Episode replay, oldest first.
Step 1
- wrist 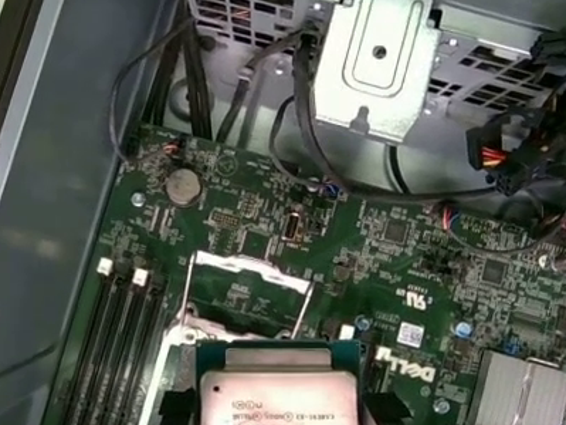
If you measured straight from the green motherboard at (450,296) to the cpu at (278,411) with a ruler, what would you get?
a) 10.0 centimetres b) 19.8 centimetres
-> b
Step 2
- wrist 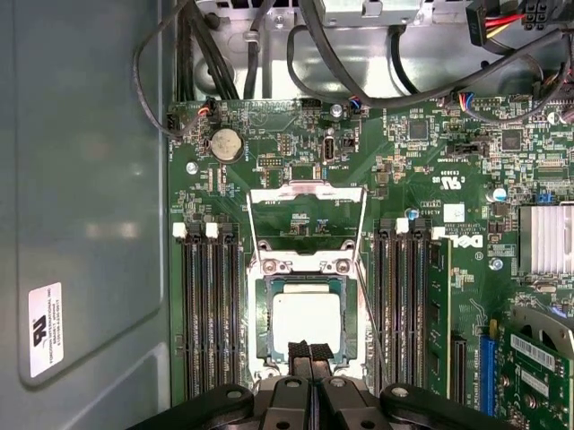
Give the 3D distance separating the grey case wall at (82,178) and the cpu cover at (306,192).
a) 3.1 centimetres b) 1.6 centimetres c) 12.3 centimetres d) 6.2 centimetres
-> c
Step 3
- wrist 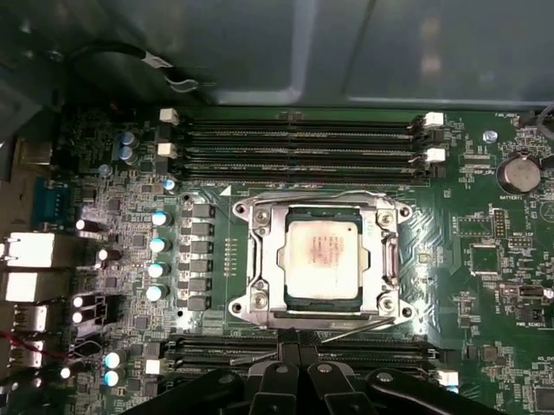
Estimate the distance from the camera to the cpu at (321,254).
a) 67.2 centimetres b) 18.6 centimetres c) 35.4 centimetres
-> b
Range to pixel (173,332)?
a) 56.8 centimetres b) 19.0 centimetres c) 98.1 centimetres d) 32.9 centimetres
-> b
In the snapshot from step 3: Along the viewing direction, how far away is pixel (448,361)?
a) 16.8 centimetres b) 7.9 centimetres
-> a
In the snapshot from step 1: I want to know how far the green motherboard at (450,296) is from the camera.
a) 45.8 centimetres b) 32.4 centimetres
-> b
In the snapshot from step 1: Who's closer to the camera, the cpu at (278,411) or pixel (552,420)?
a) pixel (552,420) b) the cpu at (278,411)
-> b
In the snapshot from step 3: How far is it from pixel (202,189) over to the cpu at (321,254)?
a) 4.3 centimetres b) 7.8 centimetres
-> b
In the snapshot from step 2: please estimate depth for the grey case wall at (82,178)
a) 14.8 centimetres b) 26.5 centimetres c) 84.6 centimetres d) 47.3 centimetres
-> a
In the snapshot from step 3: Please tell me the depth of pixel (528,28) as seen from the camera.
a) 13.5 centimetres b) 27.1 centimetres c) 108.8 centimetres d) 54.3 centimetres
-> a
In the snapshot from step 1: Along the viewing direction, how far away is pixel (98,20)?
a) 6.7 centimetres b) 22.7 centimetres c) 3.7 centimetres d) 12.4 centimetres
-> b
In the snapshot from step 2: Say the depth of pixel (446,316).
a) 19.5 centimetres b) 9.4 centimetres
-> a
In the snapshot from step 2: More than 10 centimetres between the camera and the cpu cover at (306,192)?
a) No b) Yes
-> b
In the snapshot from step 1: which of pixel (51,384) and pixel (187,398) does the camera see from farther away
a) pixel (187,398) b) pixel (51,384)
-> b
